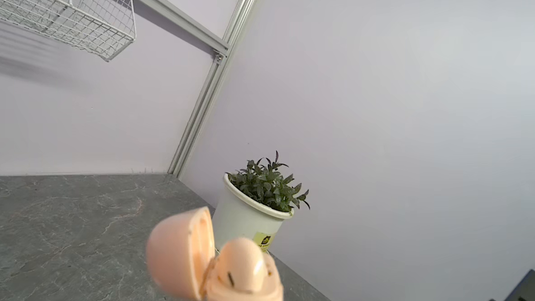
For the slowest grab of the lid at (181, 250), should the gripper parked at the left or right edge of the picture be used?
Right
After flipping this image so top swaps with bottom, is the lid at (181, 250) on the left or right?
Left
